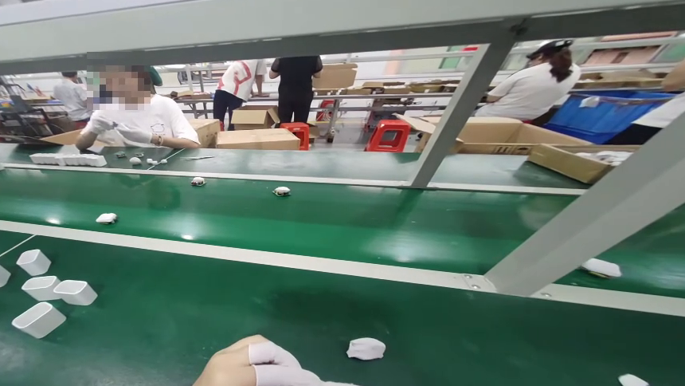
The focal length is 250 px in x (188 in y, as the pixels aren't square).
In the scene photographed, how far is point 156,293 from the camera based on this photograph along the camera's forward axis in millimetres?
298

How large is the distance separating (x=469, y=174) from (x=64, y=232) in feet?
3.851

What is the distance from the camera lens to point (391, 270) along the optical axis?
0.485 meters

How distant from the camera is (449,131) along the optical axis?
29.99 inches

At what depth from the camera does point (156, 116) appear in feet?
3.251

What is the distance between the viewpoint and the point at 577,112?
3.464m

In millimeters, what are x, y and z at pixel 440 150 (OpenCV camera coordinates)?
(211, -130, 793)

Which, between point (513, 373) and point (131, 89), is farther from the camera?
point (131, 89)

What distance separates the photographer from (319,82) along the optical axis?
3.041m

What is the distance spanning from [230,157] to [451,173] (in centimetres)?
74.8

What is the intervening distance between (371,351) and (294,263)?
0.190 m

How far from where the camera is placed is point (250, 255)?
0.431 m

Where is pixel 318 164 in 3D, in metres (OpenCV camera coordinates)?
(-0.089, -0.131, 0.971)

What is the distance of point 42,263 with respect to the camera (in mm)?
261

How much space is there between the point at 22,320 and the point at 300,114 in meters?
3.235

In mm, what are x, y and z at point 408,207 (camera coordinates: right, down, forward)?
(147, 54, 754)

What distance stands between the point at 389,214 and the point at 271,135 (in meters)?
1.162

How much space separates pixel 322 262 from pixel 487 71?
1.951 feet

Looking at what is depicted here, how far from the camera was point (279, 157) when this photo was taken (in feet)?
3.231

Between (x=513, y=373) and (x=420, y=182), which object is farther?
(x=420, y=182)

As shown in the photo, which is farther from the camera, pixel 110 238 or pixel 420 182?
pixel 420 182
